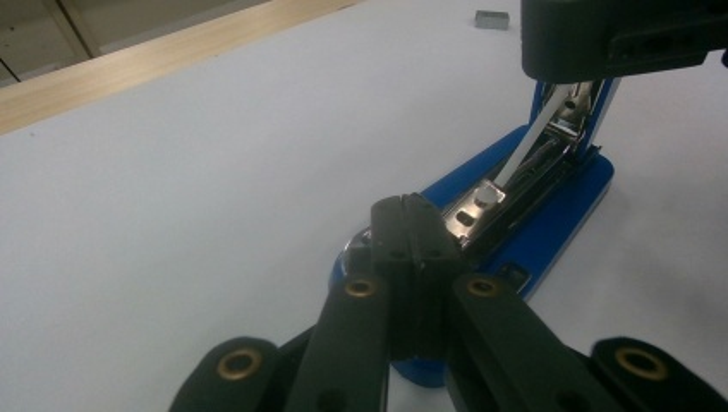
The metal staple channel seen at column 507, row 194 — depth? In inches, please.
approximately 4.9 in
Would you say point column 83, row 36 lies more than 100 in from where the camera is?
no
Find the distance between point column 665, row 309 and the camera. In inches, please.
approximately 5.2 in
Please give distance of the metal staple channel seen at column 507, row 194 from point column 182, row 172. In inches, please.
approximately 5.7 in
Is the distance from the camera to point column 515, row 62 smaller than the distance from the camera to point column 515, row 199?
no
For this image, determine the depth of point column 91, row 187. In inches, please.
approximately 6.7 in
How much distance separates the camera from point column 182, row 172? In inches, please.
approximately 6.9 in
